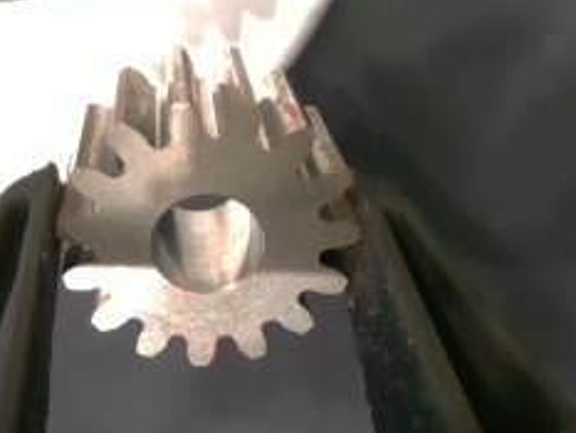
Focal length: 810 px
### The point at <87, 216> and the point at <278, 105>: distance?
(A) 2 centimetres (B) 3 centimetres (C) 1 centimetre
(B)

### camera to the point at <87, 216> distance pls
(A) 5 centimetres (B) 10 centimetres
(B)

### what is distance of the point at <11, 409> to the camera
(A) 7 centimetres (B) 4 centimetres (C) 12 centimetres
(A)

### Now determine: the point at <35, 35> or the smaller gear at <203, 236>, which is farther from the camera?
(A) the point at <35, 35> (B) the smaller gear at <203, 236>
(A)

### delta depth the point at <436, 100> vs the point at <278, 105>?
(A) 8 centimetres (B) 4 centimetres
(A)

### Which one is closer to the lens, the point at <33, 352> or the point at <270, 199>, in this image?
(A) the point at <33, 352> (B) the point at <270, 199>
(A)

